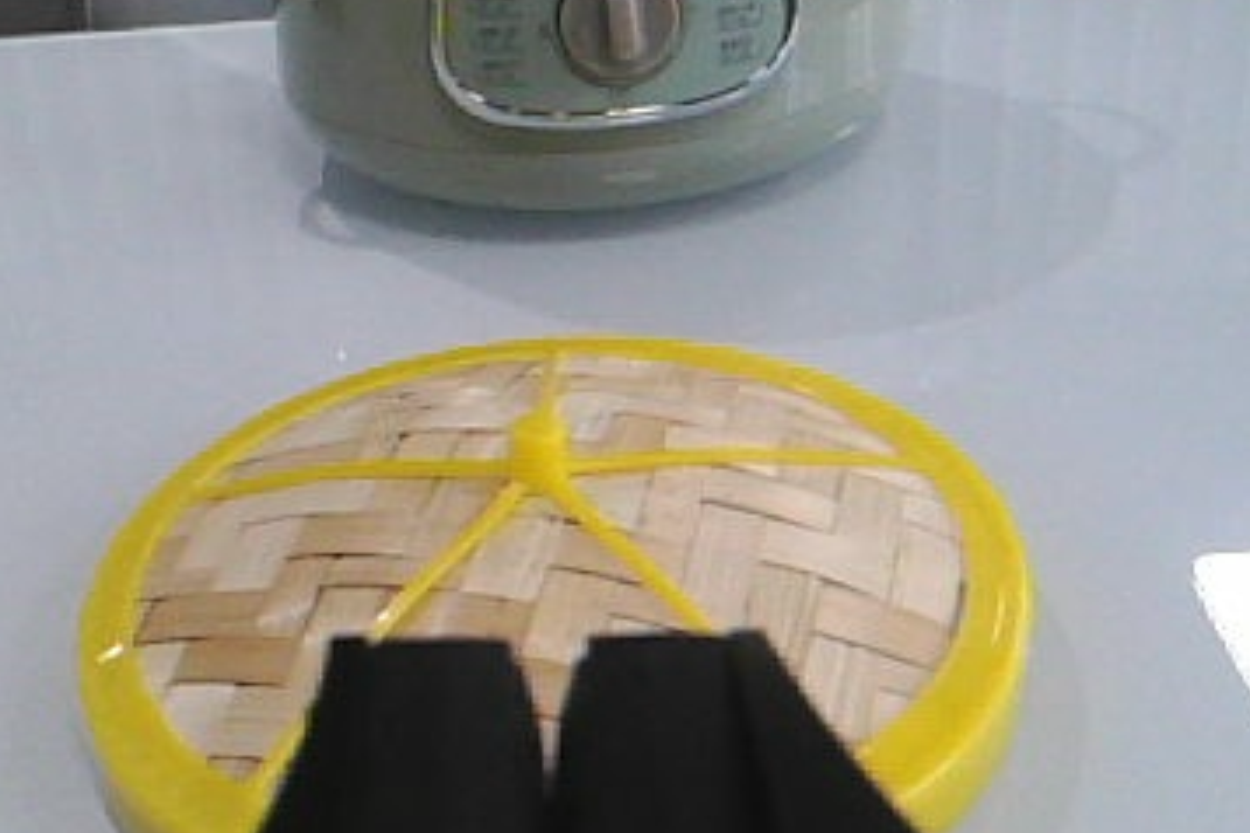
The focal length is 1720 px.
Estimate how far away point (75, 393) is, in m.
0.542
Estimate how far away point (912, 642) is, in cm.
36.6
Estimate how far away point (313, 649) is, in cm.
36.8
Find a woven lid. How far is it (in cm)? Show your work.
Pixel: (579, 554)
Opposite edges: (78, 644), (1027, 563)
Apparent size = √((1027 − 78)² + (644 − 563)²) = 952 px
Actual size ≈ 21.7 cm
Distance = focal length × actual size / apparent size = 1720 × 21.7 / 952 = 39.2 cm
